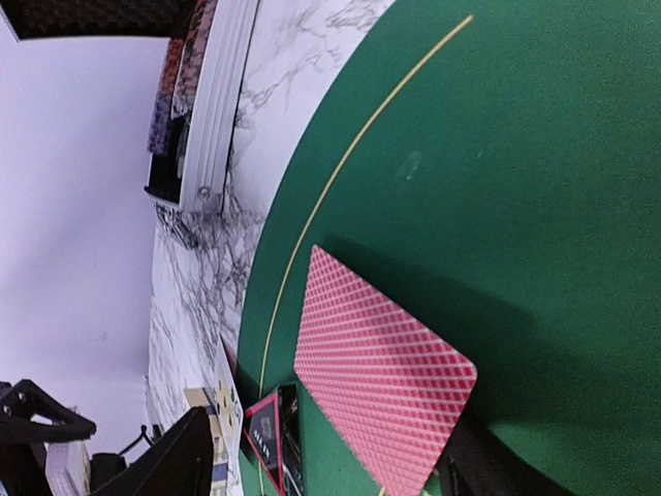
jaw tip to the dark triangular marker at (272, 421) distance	0.079 m
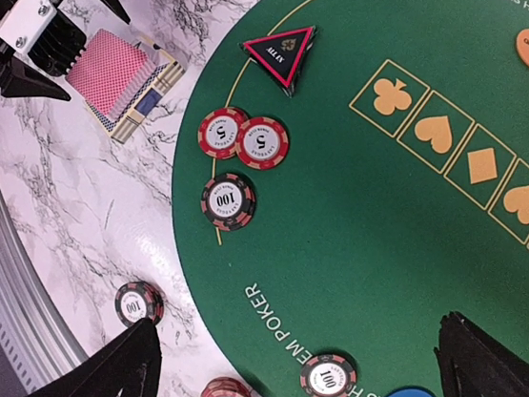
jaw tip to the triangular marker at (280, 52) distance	0.223 m
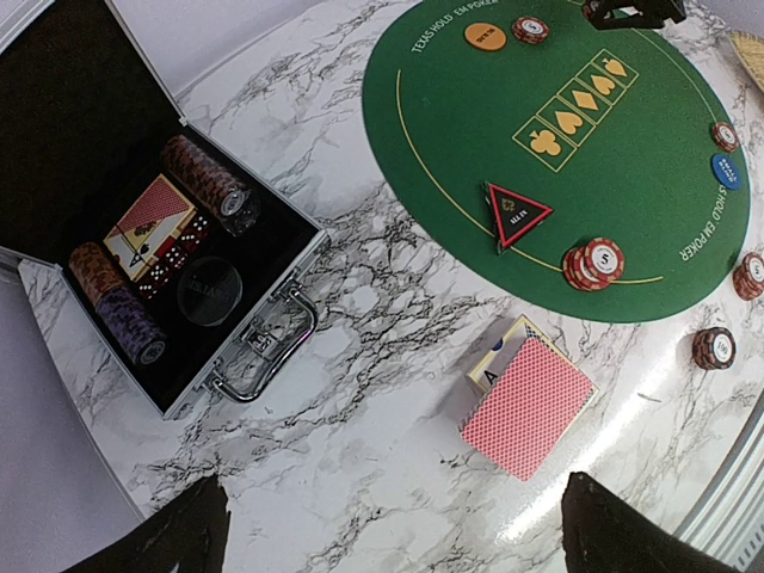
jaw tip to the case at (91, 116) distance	0.344 m
